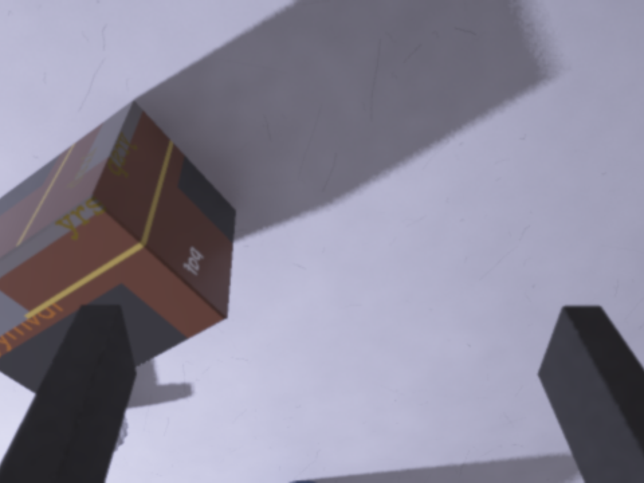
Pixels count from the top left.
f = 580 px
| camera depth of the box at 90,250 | 16.2 cm |
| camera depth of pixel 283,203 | 23.2 cm |
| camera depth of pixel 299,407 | 31.3 cm |
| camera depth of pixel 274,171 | 22.2 cm |
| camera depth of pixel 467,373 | 30.5 cm |
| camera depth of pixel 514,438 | 34.5 cm |
